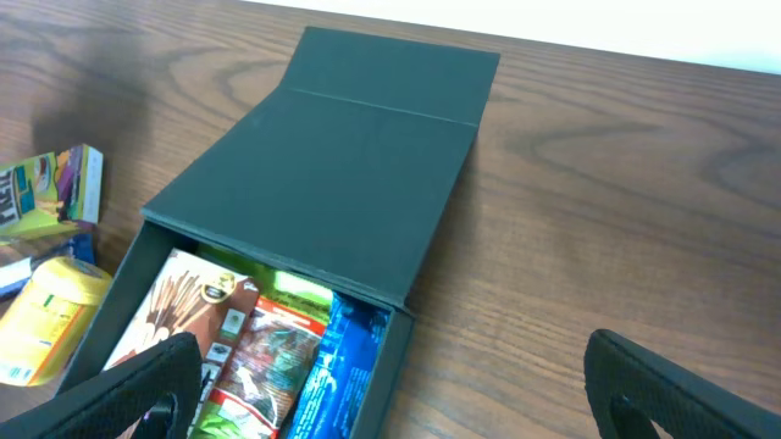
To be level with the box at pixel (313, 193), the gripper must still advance 19.7 cm.
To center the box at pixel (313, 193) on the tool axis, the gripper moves 5.5 cm to the left and 3.3 cm down.
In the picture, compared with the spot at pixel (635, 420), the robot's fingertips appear higher.
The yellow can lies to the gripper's left.
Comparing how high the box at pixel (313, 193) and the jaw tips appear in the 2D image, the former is higher.
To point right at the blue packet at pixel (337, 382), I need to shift 3.3 cm to the left and 13.5 cm down.
